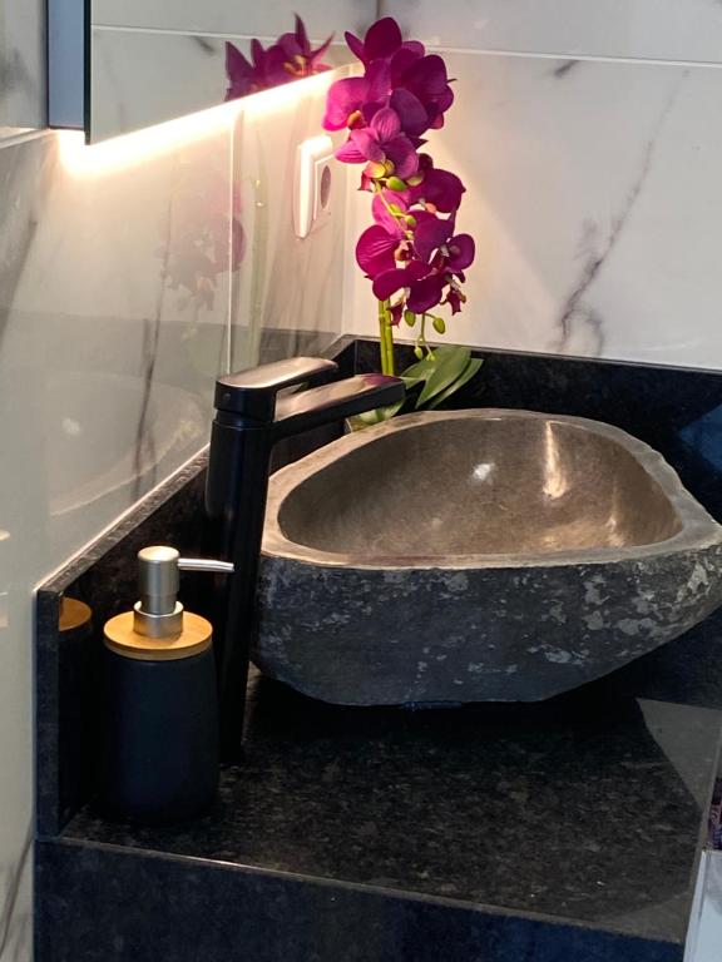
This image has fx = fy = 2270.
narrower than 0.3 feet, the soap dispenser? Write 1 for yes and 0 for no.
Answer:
1
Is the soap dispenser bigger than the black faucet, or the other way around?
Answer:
the black faucet
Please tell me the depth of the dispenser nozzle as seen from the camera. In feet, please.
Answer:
4.7 feet
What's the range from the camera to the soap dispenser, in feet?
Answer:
4.7 feet
